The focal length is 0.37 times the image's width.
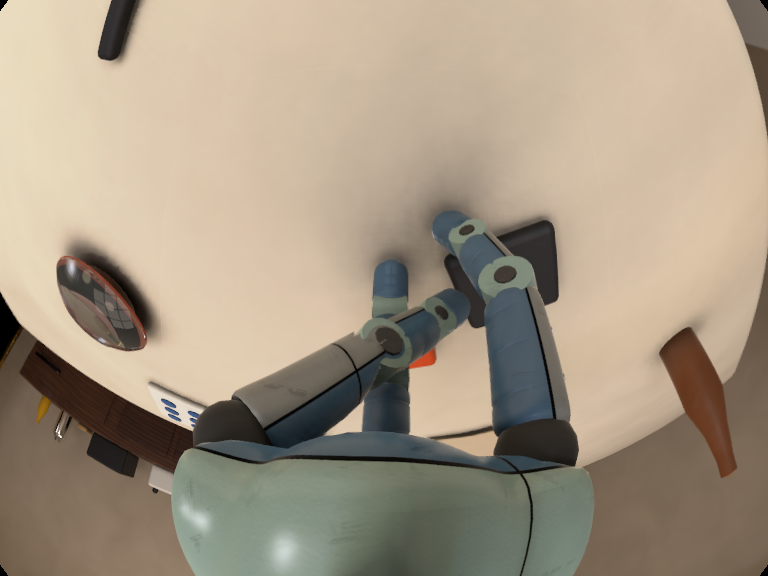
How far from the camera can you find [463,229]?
10.9 cm

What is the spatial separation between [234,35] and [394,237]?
126 mm

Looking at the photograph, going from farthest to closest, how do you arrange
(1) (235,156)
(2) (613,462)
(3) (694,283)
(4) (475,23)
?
(2) (613,462), (3) (694,283), (1) (235,156), (4) (475,23)

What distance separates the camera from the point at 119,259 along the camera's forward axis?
154 mm

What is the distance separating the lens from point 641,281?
0.523 ft

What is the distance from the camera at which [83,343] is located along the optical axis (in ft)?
0.865

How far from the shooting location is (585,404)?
320 mm

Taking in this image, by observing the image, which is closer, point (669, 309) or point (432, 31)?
point (432, 31)

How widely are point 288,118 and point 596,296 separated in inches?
8.84

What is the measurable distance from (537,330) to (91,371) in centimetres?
71.5

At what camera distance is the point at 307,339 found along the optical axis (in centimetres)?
20.7

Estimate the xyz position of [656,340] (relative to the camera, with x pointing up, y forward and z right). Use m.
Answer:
(-0.060, 0.217, 0.313)

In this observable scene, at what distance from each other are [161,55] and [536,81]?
170mm

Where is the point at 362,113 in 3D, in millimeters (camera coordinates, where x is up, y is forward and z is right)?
(72, 103, -9)

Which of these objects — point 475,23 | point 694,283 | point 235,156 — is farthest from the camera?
point 694,283

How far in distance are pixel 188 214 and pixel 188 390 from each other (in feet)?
0.958

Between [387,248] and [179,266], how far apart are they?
0.465 feet

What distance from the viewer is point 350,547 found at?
0.062ft

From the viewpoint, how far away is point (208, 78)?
85 mm

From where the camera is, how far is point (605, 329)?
0.199m

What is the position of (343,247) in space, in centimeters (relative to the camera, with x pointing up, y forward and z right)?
(2.2, 15.0, -2.2)

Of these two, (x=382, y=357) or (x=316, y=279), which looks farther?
(x=316, y=279)

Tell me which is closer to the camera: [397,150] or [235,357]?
[397,150]
